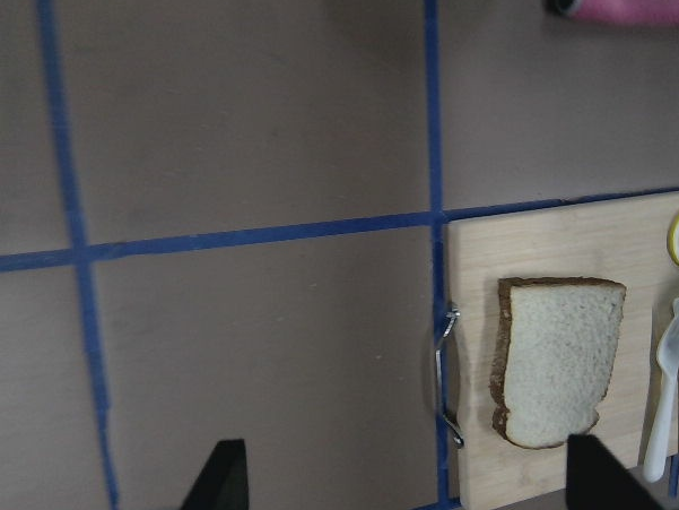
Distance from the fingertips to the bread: 11.0 inches.
